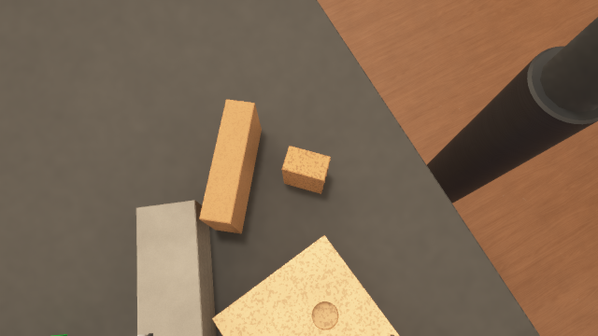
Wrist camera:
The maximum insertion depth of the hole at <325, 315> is 1.1 centimeters.
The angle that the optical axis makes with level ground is 73°.
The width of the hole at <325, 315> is 2.3 centimeters.
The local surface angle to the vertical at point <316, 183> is 1°.
